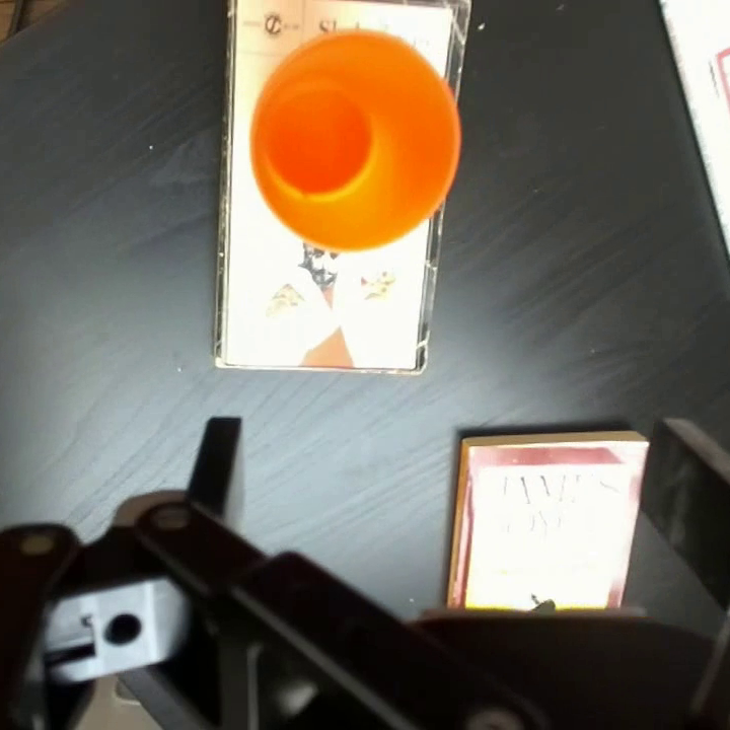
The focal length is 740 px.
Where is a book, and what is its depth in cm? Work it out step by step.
Location: (545, 495)
Edges: (455, 517), (634, 522)
Apparent span = √((634 − 455)² + (522 − 517)²) = 179 px
Actual span ≈ 10.7 cm
Distance from the camera = focal length × actual span / apparent span = 740 × 10.7 / 179 = 44.2 cm
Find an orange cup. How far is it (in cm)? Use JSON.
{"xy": [357, 135], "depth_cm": 34.3}
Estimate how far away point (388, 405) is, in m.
0.409
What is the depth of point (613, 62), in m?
0.369
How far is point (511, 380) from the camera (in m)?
0.415
